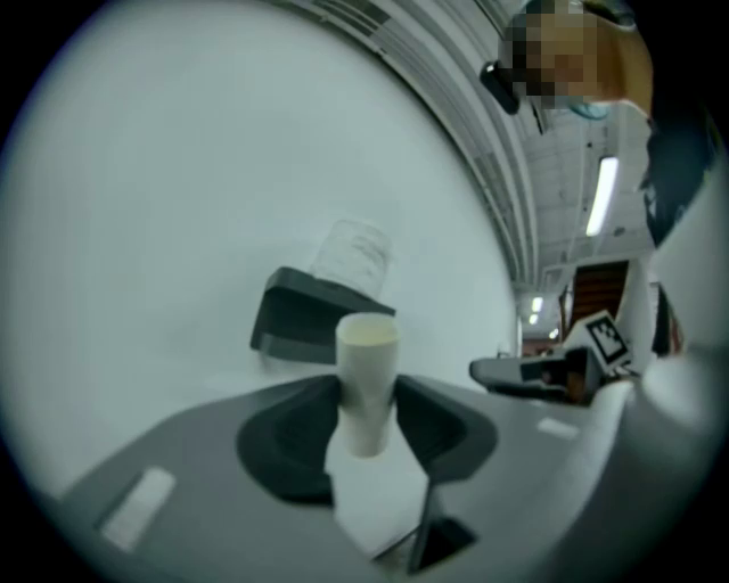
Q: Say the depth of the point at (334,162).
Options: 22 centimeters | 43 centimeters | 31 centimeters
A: 31 centimeters
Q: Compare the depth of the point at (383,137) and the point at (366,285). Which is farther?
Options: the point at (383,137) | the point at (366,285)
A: the point at (383,137)
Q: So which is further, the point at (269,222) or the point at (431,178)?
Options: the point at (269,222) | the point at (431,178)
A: the point at (431,178)
